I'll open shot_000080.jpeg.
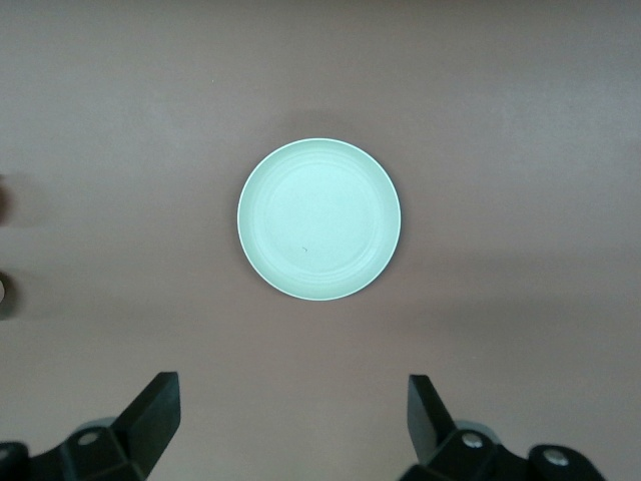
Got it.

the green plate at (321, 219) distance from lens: 55.5 centimeters
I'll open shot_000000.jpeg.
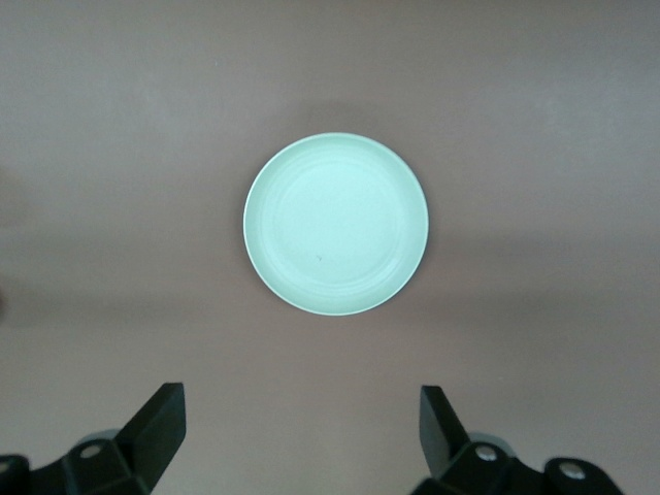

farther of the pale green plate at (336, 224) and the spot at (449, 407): the pale green plate at (336, 224)
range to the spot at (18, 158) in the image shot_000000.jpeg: 50.3 centimeters
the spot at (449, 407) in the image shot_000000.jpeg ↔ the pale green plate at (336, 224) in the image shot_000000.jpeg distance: 38.8 centimeters
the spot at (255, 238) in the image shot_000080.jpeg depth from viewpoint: 55.2 centimeters
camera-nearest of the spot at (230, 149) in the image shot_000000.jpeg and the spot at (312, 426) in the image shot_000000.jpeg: the spot at (230, 149) in the image shot_000000.jpeg
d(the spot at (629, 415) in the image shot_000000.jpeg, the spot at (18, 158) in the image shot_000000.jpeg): 89.3 centimeters
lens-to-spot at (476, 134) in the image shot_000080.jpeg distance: 53.5 centimeters
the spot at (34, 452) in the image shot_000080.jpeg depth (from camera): 63.3 centimeters
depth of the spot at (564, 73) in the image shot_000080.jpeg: 52.0 centimeters
